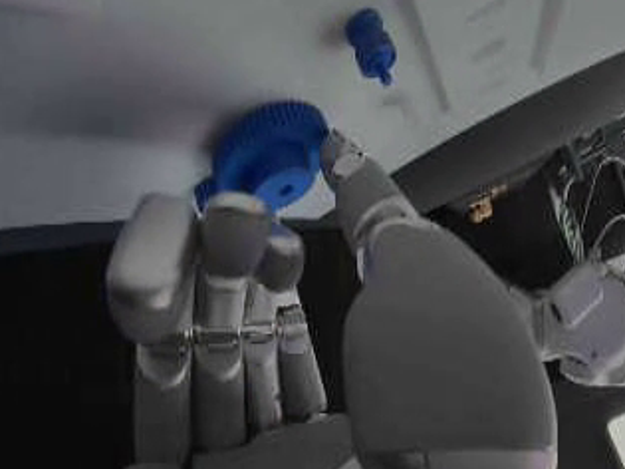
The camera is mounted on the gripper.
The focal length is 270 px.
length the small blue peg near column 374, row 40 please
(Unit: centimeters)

Best guess, 2.3 centimeters.

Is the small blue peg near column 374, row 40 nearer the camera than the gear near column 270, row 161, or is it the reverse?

The small blue peg is closer.

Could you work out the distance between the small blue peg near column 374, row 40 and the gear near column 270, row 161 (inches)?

About 2.4 inches, straight-line.

